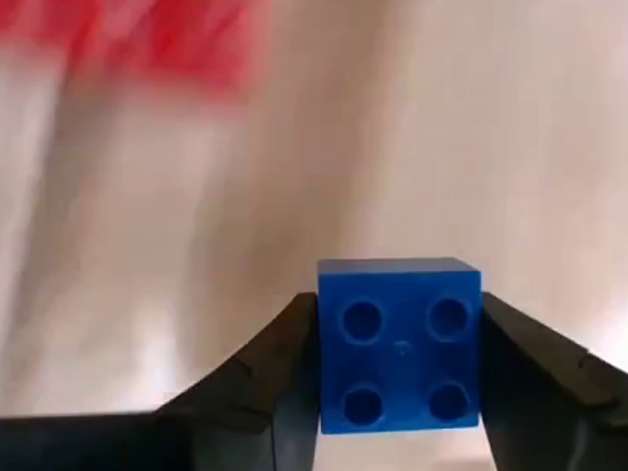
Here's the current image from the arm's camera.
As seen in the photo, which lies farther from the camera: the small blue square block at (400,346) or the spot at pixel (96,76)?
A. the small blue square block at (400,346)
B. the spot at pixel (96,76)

B.

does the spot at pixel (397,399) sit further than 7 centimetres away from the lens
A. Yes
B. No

A.

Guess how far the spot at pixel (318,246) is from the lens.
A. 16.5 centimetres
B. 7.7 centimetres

A.

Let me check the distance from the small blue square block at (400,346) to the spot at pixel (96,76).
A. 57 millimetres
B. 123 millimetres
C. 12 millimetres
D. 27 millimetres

B.

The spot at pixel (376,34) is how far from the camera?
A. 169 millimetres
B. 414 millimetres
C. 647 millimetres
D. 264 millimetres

A.

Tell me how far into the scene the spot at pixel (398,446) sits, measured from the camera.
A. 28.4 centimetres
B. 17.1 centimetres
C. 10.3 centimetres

B.

